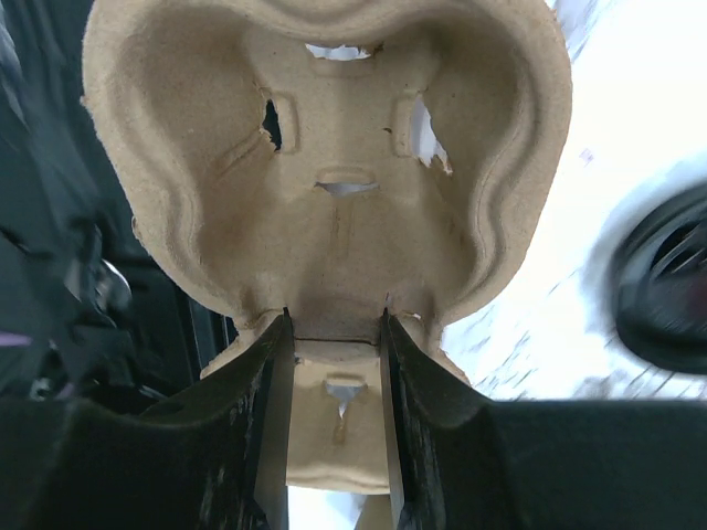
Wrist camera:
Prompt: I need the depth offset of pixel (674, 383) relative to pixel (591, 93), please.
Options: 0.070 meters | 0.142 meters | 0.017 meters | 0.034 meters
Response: 0.070 meters

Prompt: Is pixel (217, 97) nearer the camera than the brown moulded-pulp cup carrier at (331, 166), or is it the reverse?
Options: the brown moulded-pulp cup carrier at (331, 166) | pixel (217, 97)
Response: pixel (217, 97)

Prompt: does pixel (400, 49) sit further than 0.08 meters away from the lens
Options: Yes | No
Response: Yes

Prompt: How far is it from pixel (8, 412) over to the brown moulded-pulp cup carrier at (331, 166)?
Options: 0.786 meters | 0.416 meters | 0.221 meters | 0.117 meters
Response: 0.117 meters

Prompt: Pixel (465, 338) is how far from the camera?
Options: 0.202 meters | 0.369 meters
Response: 0.202 meters

